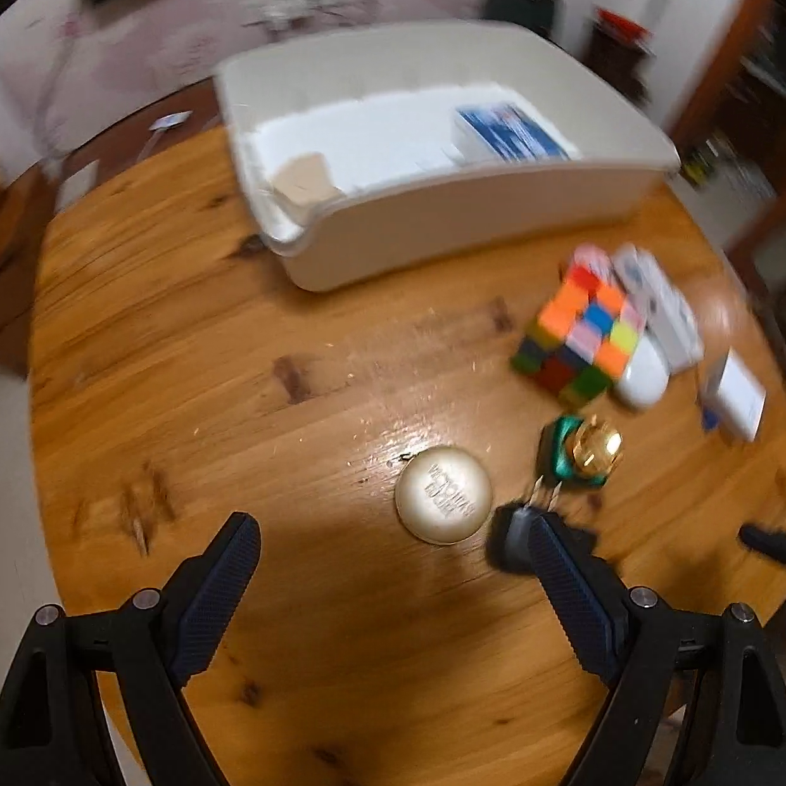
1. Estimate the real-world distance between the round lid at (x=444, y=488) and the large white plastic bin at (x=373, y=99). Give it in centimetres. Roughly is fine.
35 cm
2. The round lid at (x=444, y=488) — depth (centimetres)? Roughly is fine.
18 cm
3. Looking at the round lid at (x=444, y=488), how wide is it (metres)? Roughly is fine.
0.05 m
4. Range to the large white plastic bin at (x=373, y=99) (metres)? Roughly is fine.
0.28 m
